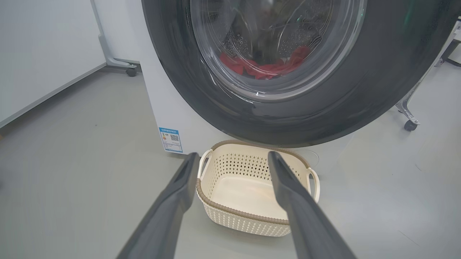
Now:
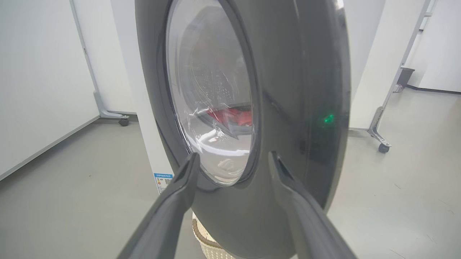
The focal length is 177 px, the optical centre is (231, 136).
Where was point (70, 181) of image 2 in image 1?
[77, 128]
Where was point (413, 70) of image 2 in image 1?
[459, 42]
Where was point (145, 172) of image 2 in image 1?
[152, 126]
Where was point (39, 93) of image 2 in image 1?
[39, 32]
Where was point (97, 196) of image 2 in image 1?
[103, 145]
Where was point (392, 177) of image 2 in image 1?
[415, 157]
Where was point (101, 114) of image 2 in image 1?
[107, 62]
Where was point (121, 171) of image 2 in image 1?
[127, 123]
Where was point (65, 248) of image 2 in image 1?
[70, 193]
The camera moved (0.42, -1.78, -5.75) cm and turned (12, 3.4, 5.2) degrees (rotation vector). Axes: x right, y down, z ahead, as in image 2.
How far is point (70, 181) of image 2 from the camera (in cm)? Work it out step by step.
Match in image 1: (77, 128)
Lens distortion: too large to triangulate
Estimated depth: about 69.2 cm
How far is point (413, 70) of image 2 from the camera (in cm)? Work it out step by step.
Match in image 1: (459, 42)
Lens distortion: too large to triangulate
Estimated depth: about 260.0 cm
